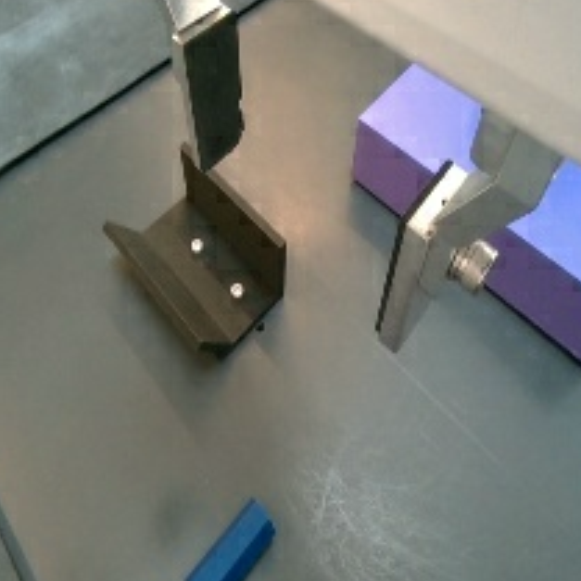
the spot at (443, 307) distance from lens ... 35.8 cm.
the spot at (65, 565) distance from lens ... 26.0 cm.
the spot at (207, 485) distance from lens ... 28.7 cm.
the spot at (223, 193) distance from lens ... 34.3 cm.
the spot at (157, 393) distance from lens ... 31.6 cm.
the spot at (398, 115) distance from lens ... 38.3 cm.
